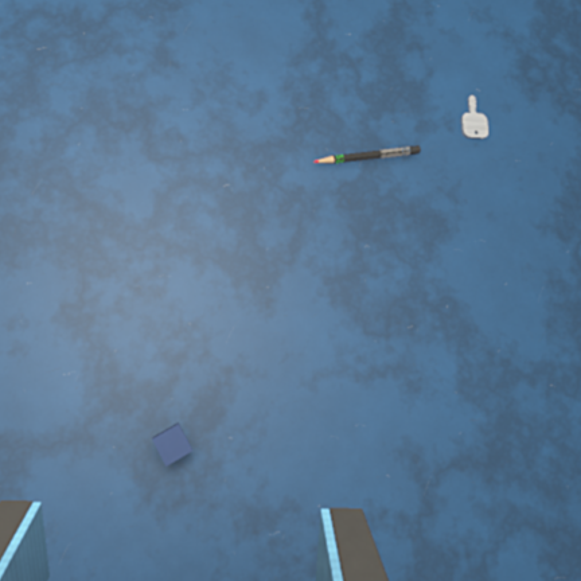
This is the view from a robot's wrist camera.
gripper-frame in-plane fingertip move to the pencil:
Right 5.2 in and up 2.5 in
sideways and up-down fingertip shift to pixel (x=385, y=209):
Right 5.7 in and up 0.6 in
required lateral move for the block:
Left
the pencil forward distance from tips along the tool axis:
16.4 in
